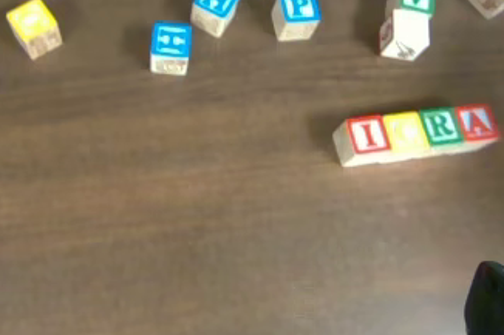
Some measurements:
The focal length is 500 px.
Is the yellow cube at (31, 19) located on the left relative to the gripper in this image? Answer yes or no. -> Yes.
Could you estimate how far the red-lettered cube at (362, 141) is from the fingertips of the gripper? Report lengths in mm. A rough figure will do. -> About 315 mm.
How far does the hand need to go straight ahead to be even with the yellow cube at (31, 19)? Report lengths in mm. A rough figure will do. -> About 322 mm.
